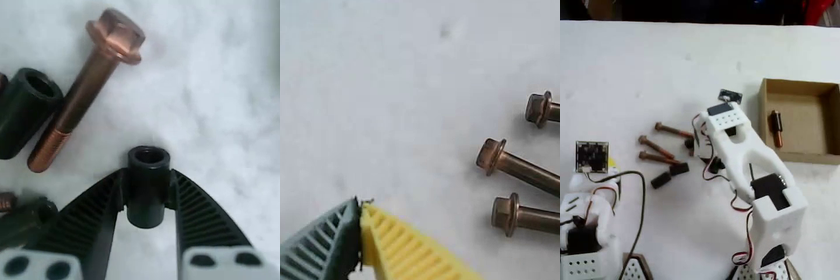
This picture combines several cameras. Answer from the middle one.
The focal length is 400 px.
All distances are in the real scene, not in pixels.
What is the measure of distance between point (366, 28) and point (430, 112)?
85 mm

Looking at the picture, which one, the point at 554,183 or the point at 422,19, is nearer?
the point at 554,183

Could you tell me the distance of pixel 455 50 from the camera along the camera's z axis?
257 mm

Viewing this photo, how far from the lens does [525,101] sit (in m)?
0.234

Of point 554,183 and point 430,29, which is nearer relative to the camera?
point 554,183

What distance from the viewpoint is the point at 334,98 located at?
0.805 ft

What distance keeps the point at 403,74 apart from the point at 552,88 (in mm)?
88

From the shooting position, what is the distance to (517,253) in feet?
0.617

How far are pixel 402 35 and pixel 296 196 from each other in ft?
0.418

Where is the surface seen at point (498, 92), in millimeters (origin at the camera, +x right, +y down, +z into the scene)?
(46, -28, 238)

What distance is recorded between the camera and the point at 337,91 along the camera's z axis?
0.814ft

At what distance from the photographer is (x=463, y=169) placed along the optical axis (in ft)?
0.700

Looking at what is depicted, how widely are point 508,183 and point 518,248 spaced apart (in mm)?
33

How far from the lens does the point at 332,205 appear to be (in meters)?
0.211

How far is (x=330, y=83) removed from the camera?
25.2 centimetres

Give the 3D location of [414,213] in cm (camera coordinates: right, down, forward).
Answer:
(-0.3, 3.7, 20.3)

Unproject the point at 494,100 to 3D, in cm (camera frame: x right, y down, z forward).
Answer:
(4.3, -2.3, 23.6)

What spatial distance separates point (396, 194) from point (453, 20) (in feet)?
0.424

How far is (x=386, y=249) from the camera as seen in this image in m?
0.108

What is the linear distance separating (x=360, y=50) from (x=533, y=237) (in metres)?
0.156
